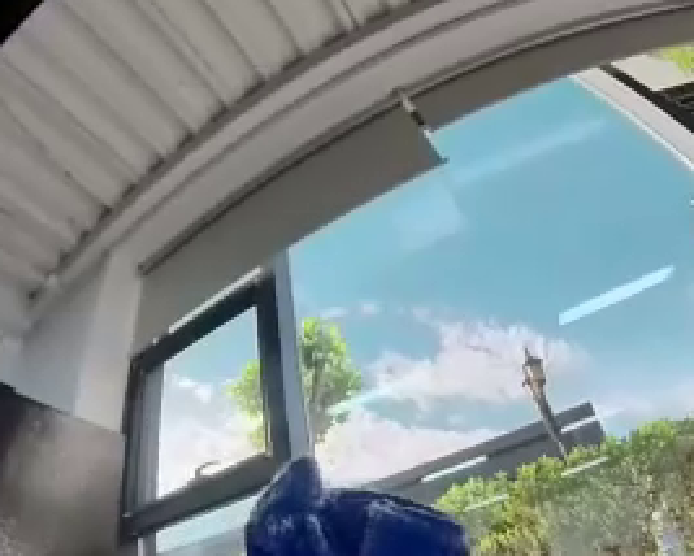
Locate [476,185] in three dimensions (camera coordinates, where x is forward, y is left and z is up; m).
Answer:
(1.758, -0.559, 0.424)

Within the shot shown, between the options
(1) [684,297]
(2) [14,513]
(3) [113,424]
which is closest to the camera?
(2) [14,513]

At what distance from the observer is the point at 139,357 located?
6.259 feet

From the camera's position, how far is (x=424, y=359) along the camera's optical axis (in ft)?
4.151

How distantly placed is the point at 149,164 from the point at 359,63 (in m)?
1.306

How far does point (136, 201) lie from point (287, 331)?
4.576 ft

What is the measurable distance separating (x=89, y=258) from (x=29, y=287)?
2.566ft

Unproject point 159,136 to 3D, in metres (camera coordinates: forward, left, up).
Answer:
(2.249, 1.047, 0.858)

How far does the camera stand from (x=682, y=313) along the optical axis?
1.024 meters

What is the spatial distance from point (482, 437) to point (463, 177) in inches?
48.16

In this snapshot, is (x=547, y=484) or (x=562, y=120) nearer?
(x=547, y=484)

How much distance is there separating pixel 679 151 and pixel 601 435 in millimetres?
1124

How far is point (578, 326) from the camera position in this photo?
114.0cm

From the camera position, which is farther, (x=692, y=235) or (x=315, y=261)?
(x=315, y=261)

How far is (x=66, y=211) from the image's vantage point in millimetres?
2371

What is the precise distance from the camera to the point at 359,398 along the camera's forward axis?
4.126 ft

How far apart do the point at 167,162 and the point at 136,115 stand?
313 millimetres

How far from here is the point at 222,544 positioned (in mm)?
1106

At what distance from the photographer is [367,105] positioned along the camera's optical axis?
2.043 m

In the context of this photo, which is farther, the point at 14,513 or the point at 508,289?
the point at 508,289

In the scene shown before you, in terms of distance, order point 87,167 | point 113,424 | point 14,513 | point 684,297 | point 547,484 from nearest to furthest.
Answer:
point 14,513 < point 547,484 < point 684,297 < point 113,424 < point 87,167

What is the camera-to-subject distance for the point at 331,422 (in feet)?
4.068

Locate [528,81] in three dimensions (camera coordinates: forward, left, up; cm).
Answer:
(166.0, -75.3, 89.0)
